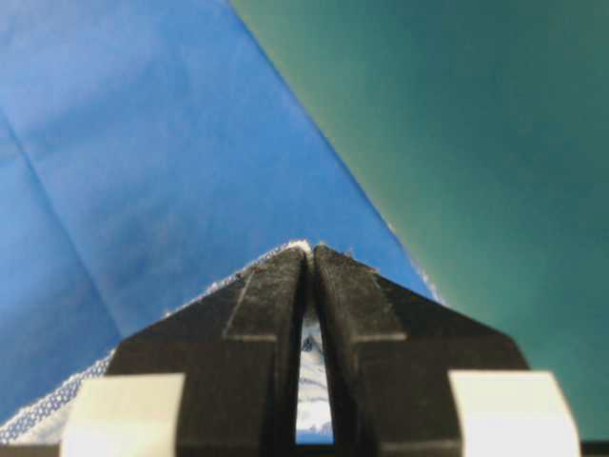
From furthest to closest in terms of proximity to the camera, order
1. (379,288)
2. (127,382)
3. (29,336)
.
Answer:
1. (29,336)
2. (379,288)
3. (127,382)

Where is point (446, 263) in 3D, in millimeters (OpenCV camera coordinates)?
(88, 16, 371)

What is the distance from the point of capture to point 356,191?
15.44 inches

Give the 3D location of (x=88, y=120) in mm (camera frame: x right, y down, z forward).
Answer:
(-142, -78, 413)

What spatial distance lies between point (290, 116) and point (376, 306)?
33.1 cm

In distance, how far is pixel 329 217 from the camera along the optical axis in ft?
1.259

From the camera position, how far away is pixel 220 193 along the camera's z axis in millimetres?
390

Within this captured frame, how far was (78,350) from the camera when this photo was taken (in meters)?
0.343

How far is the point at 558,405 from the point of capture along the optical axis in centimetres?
7.2

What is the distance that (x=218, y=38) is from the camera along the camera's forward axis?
0.448 metres

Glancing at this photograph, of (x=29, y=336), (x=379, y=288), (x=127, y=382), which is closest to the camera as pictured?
(x=127, y=382)

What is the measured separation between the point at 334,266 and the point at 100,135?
1.044ft

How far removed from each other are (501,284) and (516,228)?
0.039 metres

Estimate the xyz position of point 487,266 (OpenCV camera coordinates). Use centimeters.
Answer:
(11.2, 1.7, 37.1)

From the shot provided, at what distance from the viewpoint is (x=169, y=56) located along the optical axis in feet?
1.442

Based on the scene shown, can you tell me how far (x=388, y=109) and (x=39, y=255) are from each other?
0.238 m

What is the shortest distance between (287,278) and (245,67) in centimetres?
34.0

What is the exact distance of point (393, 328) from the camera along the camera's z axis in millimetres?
89

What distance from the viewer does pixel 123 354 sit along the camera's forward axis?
81mm

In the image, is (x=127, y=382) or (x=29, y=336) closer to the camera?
(x=127, y=382)

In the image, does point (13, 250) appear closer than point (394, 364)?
No

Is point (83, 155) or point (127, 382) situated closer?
point (127, 382)
